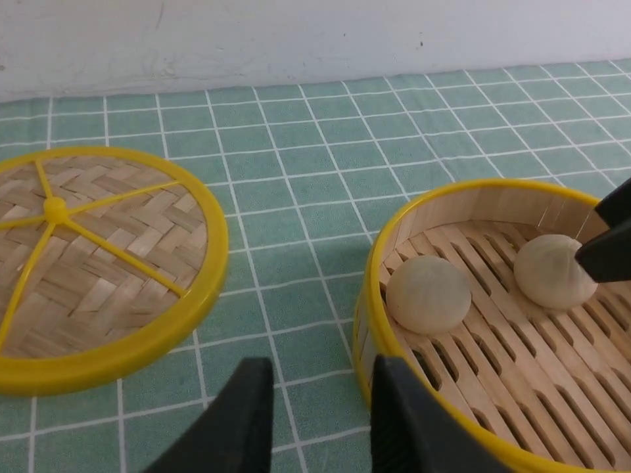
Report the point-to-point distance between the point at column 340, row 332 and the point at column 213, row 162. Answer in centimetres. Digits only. 21.2
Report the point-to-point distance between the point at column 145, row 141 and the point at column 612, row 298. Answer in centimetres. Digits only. 41.0
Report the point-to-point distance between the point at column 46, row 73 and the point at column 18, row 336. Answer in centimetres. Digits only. 30.6
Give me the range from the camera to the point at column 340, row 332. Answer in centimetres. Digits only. 41.7
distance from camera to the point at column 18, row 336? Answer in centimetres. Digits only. 36.4
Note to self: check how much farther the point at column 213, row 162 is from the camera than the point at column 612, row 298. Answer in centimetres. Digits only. 11.2
